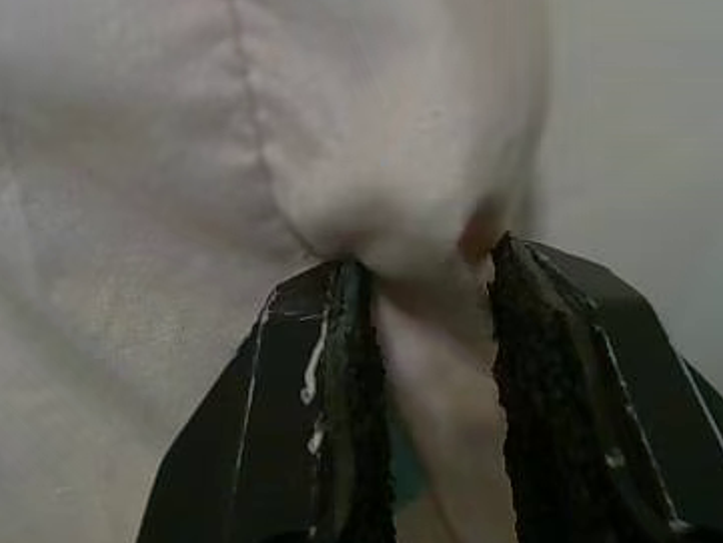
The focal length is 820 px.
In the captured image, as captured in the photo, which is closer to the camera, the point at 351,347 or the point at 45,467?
the point at 351,347

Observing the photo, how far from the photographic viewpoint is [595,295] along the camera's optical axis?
0.08 meters

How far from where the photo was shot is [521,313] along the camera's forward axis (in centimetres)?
8.7

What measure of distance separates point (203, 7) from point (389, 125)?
2.5 cm

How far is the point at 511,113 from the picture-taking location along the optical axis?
0.316 feet

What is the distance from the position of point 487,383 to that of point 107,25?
61 millimetres

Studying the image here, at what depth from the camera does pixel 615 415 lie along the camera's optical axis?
7.0cm

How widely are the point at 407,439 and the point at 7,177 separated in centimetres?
5.9

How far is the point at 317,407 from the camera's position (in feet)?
0.24

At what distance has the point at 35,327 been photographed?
4.17 inches

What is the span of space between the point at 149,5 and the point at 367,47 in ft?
0.08

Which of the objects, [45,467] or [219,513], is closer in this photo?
[219,513]

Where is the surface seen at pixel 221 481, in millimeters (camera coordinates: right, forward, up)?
(-11, 68, -17)

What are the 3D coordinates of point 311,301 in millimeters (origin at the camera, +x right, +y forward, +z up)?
(-5, 83, -3)

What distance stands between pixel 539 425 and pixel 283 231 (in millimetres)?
37

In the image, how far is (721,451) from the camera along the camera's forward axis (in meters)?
0.07

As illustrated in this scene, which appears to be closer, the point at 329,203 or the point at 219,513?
the point at 219,513

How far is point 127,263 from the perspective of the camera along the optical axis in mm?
103

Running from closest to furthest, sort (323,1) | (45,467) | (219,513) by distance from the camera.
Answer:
(219,513)
(323,1)
(45,467)

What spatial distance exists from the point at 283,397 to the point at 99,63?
0.04m

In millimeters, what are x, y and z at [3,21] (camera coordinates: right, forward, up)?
(-40, 88, 28)

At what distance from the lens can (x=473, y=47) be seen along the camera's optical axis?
0.302ft

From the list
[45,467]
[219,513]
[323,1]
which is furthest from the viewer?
[45,467]
